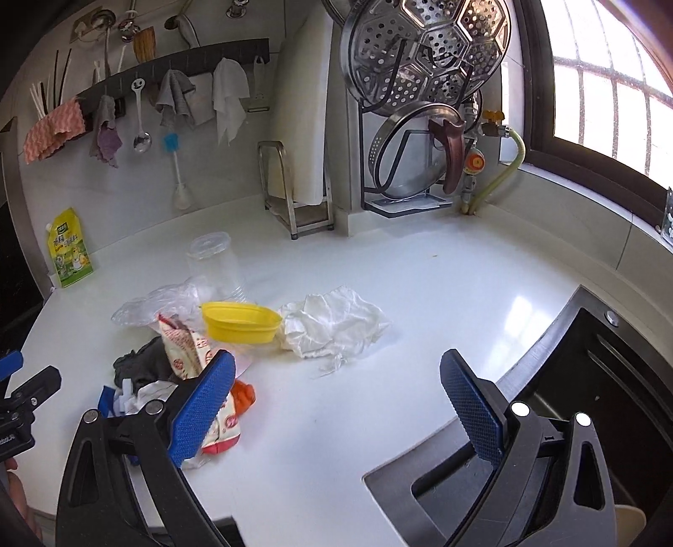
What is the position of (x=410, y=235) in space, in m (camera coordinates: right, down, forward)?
(0.128, -0.092, 0.441)

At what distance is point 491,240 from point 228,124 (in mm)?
557

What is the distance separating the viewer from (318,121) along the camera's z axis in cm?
29.4

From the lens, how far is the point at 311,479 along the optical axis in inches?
5.61

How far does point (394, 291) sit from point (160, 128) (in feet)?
1.896

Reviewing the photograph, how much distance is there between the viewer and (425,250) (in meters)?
0.395

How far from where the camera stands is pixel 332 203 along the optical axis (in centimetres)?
44.1

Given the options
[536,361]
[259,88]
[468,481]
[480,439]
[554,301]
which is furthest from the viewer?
[259,88]

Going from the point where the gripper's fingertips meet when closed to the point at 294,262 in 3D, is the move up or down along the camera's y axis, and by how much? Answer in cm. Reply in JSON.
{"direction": "up", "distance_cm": 7.4}

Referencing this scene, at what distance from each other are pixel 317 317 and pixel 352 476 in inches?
5.49

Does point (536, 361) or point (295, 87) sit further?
point (295, 87)

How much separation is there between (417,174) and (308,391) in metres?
0.390

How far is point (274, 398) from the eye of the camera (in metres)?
0.199

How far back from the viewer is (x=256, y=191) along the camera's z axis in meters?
0.579

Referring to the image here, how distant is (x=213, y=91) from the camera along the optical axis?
0.367m

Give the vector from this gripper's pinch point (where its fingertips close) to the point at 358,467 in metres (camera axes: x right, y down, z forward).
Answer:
(0.013, 0.090, 0.020)

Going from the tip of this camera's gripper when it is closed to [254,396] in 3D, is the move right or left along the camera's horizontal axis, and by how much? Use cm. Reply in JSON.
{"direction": "left", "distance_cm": 6.8}

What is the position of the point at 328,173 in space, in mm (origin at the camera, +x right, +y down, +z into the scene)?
(-16, -195, 411)

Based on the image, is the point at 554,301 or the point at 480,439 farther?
the point at 554,301

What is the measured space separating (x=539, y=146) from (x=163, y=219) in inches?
36.59

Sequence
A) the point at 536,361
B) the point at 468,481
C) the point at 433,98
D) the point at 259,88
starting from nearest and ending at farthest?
1. the point at 468,481
2. the point at 536,361
3. the point at 433,98
4. the point at 259,88

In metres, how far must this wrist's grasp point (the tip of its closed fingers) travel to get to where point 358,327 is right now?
0.105

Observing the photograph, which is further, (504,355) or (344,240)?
(344,240)

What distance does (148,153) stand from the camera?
1.322 ft

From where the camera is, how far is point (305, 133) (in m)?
0.316

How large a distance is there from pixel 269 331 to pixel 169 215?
0.495m

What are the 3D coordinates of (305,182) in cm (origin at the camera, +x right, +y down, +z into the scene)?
(-4.6, -14.9, 34.6)
